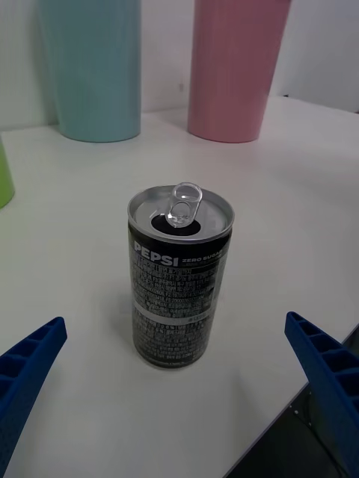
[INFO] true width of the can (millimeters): 49
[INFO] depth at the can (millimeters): 137
